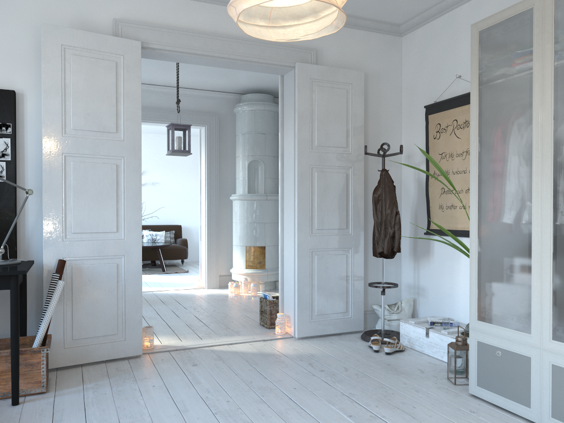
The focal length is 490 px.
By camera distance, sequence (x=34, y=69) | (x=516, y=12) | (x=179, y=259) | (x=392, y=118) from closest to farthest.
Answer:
(x=516, y=12) → (x=34, y=69) → (x=392, y=118) → (x=179, y=259)

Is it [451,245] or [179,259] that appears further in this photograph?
[179,259]

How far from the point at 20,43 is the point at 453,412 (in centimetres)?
361

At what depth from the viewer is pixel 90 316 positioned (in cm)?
344

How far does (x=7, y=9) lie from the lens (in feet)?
10.9

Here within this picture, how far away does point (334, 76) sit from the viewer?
4.25m

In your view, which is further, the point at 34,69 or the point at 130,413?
the point at 34,69

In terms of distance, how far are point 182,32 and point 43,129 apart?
1.28 metres

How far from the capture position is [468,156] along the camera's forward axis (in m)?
3.82

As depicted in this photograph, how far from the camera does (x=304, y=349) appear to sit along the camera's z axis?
386 cm

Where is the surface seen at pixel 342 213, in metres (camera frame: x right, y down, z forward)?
(0.53, -0.06, 4.30)

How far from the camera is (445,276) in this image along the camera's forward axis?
412 cm

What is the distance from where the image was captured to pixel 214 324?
473 cm

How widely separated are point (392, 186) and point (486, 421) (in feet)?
6.63

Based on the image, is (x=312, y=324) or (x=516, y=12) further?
(x=312, y=324)

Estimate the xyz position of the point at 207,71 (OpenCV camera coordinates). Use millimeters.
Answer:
(-908, -1822, 5987)

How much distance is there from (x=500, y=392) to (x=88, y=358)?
2.67 meters

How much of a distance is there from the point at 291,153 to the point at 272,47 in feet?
2.95

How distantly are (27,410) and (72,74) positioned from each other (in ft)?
7.08

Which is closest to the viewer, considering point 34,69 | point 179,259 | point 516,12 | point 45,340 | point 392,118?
point 516,12

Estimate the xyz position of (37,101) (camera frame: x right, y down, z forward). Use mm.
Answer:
(-1710, -830, 3410)

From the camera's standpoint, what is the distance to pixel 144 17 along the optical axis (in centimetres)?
369

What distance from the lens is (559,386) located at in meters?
2.35
